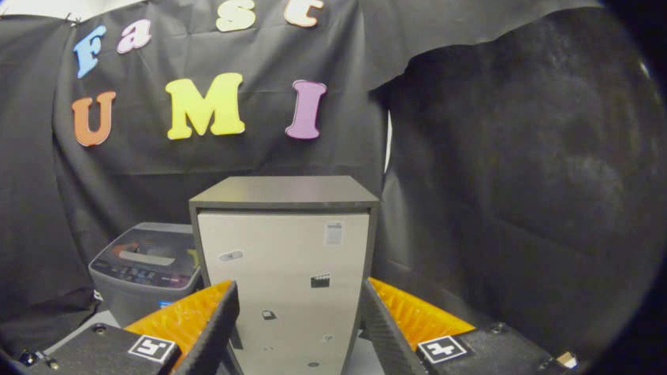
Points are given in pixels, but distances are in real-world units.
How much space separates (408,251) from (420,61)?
0.708 m

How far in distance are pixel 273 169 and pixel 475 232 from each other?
67.3 cm

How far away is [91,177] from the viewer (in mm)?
694

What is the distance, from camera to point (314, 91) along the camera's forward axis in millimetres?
823

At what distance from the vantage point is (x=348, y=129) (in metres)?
0.846

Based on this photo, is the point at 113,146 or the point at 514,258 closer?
the point at 514,258

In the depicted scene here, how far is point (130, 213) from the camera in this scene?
2.528 ft

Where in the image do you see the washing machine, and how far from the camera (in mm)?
(147, 272), 538 mm

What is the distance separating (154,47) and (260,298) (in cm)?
107.6

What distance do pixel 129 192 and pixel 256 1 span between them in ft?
3.332

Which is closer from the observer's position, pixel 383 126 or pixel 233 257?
pixel 233 257

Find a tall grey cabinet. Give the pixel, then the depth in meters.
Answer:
(286,276), 0.506 meters

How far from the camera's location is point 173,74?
70.2 centimetres

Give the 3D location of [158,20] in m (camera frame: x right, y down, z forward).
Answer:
(-0.697, -0.813, 0.617)

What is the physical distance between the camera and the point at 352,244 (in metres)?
0.520

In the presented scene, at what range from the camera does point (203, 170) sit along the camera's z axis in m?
0.807

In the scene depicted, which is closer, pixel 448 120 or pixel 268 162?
pixel 448 120

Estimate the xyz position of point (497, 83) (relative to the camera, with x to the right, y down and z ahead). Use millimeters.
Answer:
(380, -264, 435)

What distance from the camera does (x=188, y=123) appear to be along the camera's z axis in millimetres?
762
